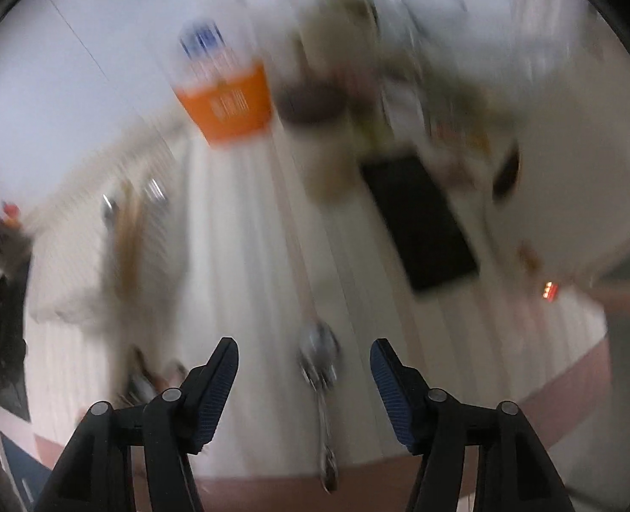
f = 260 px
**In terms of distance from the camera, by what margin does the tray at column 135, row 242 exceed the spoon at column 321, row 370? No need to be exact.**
~3 inches

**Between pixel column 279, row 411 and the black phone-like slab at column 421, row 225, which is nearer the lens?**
pixel column 279, row 411

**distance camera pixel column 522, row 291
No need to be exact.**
~8 inches

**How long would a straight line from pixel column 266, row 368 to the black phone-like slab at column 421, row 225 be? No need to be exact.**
~8 inches

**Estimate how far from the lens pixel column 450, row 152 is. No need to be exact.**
~11 inches

